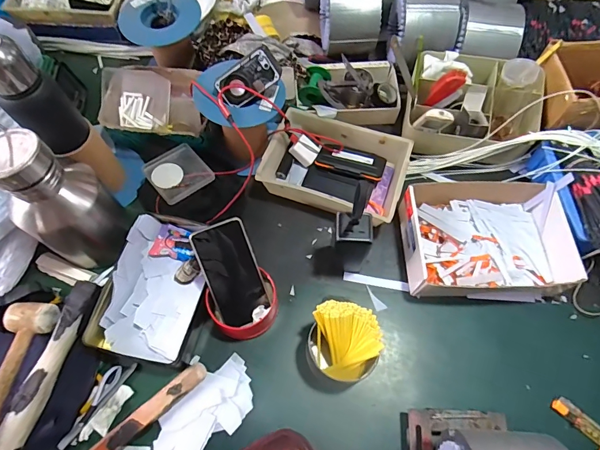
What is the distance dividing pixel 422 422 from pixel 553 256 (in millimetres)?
345

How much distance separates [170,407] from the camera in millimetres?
539

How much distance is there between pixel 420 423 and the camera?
0.519m

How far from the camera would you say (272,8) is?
948 millimetres

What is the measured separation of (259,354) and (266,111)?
0.391 m

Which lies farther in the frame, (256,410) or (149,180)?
(149,180)

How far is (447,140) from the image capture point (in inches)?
29.70

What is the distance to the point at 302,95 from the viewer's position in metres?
0.789

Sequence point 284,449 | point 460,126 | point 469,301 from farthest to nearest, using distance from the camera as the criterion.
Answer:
point 460,126
point 469,301
point 284,449

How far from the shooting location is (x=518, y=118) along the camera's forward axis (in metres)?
0.716

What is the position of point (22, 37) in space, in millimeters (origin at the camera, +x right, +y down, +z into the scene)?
(-489, -330, 669)

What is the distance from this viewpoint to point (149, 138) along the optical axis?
693 millimetres

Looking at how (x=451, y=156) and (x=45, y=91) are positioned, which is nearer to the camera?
(x=45, y=91)

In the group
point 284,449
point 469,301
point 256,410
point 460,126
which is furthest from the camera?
point 460,126

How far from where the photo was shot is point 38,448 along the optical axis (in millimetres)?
502

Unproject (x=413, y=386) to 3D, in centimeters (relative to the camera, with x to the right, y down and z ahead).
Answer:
(16.8, 24.0, 56.5)

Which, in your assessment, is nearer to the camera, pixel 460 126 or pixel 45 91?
pixel 45 91

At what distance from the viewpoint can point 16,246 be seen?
587 mm

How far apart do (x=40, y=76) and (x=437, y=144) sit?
67.2 cm

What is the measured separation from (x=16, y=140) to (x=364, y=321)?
51.2 cm

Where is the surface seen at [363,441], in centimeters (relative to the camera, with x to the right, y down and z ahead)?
(9.0, 31.0, 54.5)

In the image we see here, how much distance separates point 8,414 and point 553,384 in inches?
30.00

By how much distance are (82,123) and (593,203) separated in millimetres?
801
